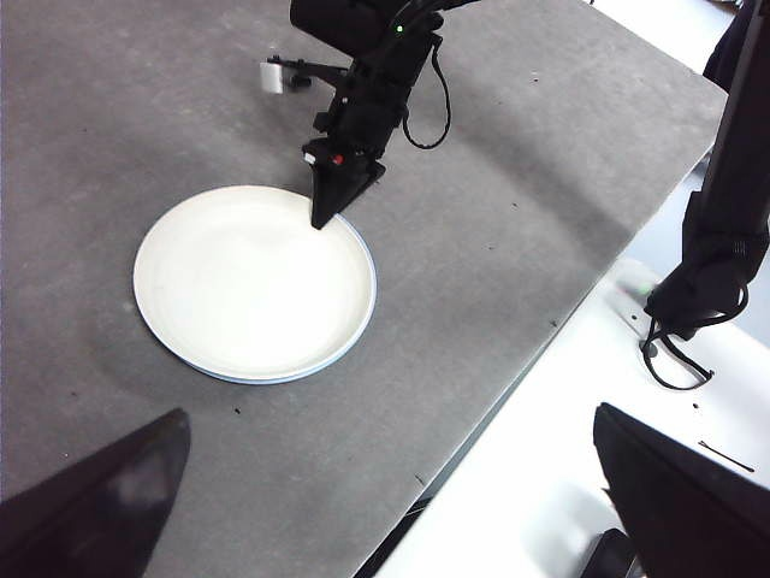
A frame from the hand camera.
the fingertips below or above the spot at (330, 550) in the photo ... above
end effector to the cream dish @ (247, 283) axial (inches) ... 14.9
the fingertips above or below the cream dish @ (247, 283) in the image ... below
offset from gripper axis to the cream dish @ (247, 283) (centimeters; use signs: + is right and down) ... -13.9, 10.3
